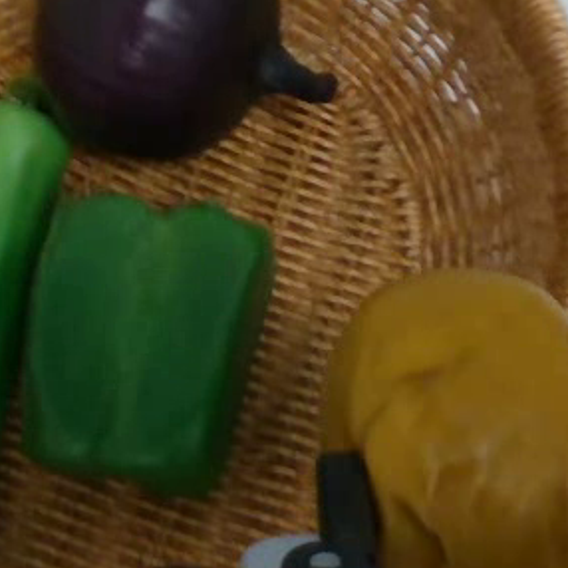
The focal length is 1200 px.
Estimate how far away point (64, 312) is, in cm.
31.4
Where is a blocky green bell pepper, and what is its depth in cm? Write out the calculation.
Position in the image: (147, 298)
Edge pixels: (112, 474), (168, 212)
Size in pixels = √((168 − 112)² + (474 − 212)²) = 268 px
Physical size ≈ 7.2 cm
Distance = focal length × physical size / size in pixels = 1200 × 7.2 / 268 = 32.2 cm
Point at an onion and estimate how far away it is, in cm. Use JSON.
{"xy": [157, 16], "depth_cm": 32.8}
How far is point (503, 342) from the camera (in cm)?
19.2
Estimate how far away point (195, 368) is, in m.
0.314
